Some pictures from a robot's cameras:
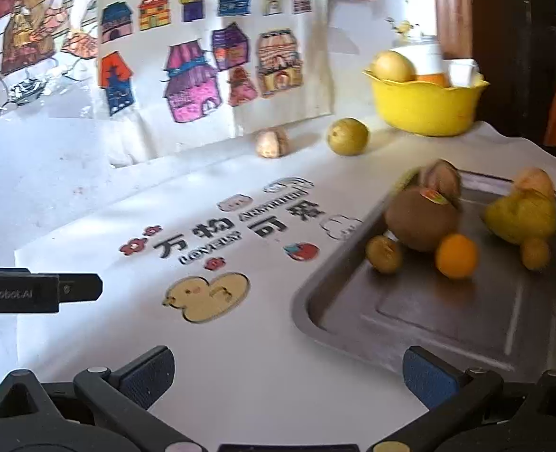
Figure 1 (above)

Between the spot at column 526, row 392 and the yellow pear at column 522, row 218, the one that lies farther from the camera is the yellow pear at column 522, row 218.
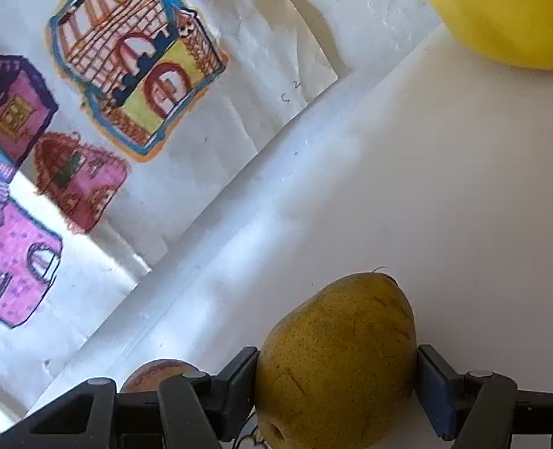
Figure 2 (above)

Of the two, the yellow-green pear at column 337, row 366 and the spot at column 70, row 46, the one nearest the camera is the yellow-green pear at column 337, row 366.
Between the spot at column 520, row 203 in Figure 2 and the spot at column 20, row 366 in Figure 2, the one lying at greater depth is the spot at column 20, row 366 in Figure 2.
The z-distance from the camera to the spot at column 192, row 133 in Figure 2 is 248 mm.
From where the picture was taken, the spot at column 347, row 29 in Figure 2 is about 276 mm away.
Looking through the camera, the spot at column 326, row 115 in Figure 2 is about 291 mm away.
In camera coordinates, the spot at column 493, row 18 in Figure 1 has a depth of 521 mm.
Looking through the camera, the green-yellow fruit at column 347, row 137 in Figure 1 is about 456 mm away.
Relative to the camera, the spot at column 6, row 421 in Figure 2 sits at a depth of 228 mm.
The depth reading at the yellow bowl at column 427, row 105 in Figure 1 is 472 mm.
